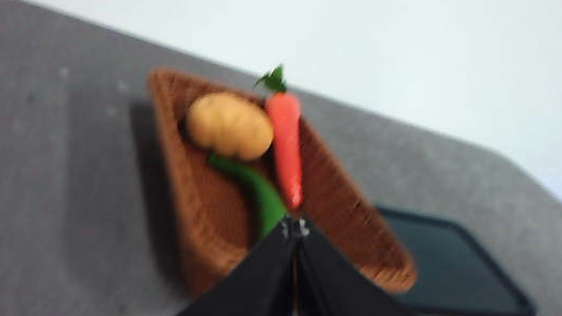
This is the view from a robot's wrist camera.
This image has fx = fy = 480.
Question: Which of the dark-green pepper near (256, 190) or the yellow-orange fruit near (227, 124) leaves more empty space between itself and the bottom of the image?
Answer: the yellow-orange fruit

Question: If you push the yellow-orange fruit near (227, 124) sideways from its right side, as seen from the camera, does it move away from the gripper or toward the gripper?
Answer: away from the gripper

